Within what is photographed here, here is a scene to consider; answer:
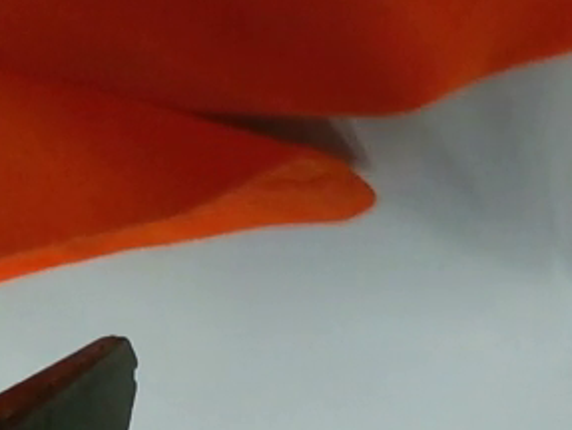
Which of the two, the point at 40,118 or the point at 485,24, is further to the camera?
the point at 40,118

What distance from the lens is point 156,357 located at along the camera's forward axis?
0.204m

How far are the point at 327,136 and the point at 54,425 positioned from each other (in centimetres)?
6.7

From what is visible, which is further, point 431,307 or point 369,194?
point 431,307

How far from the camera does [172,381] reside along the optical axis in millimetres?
212

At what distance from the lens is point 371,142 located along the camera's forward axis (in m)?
0.141

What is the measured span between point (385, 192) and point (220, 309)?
0.057m

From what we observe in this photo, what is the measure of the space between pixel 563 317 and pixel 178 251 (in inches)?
3.39

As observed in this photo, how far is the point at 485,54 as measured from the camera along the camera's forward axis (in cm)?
12.1

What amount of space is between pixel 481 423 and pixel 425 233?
74 millimetres

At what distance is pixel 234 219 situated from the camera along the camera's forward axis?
0.514 ft

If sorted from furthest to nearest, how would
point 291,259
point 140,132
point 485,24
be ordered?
point 291,259, point 140,132, point 485,24

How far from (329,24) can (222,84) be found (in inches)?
0.89

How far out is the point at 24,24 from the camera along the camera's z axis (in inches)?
5.23

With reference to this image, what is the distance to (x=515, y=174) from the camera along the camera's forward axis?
0.458 ft

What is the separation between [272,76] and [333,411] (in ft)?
0.364

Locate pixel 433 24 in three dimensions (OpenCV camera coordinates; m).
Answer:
(0.022, -0.029, 0.116)

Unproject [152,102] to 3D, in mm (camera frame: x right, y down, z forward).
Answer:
(-23, -20, 139)

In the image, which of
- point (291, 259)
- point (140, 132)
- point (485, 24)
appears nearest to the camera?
point (485, 24)

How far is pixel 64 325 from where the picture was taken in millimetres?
201

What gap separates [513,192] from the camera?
14.3 centimetres

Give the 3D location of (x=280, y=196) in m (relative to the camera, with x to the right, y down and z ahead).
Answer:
(-0.001, -0.004, 0.149)

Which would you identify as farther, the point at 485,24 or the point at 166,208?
the point at 166,208
